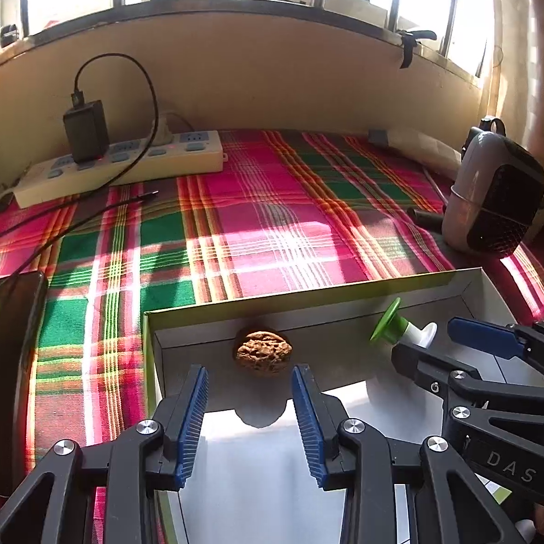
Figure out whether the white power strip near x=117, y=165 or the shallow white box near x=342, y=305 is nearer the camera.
The shallow white box
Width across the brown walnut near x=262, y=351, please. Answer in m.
0.025 m
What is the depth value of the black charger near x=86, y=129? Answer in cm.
22.7 cm
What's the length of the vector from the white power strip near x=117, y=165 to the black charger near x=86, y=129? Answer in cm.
6.0 cm
